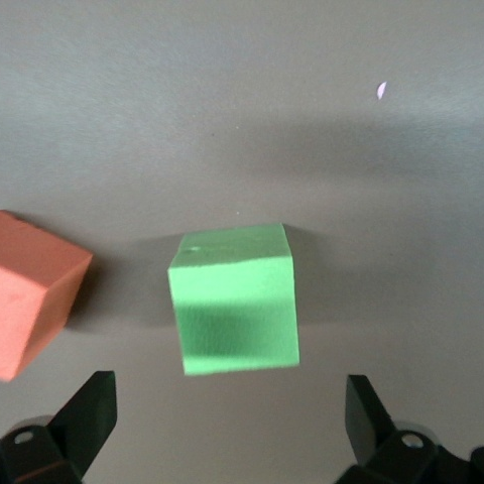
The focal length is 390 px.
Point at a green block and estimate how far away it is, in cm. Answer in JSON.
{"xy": [236, 299], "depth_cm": 19.4}
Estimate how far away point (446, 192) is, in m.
0.239
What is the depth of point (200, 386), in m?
0.275
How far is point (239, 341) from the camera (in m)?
0.200
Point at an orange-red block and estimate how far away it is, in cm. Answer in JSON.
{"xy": [0, 293], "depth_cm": 18.9}
